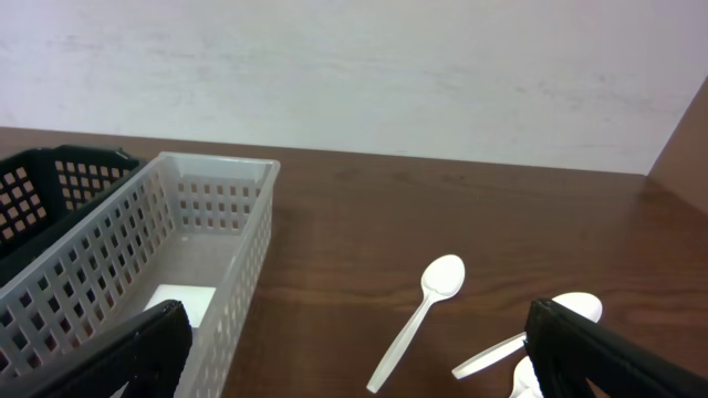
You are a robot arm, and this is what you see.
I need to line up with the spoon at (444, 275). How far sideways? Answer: right by 3.6 in
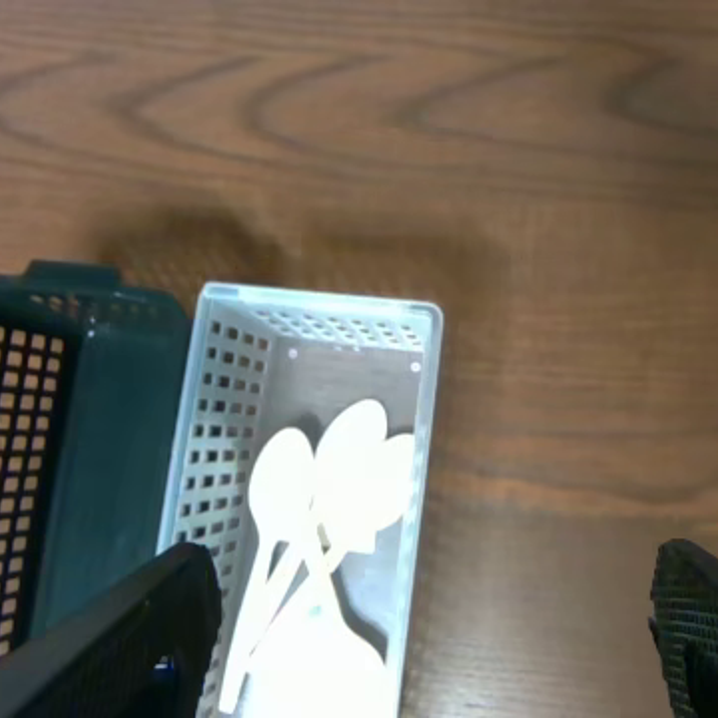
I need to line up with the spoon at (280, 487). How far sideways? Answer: left by 3.4 in
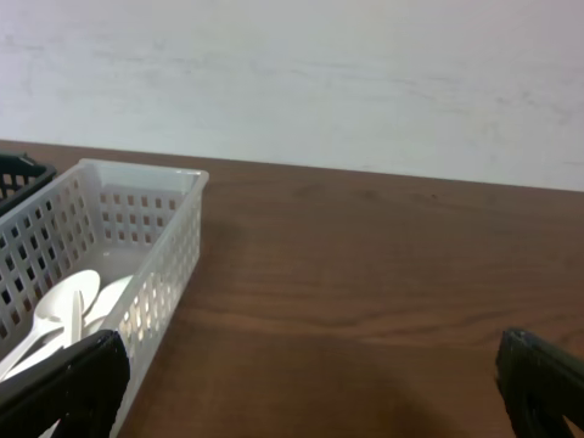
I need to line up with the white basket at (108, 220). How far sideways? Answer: left by 7.5 in
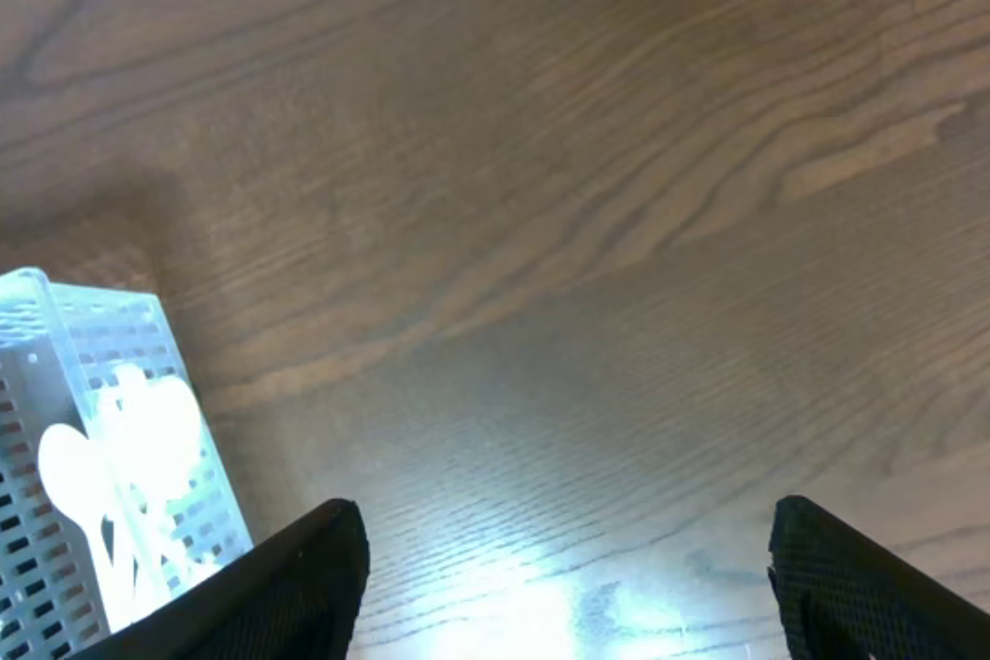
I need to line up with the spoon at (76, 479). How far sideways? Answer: left by 11.7 in
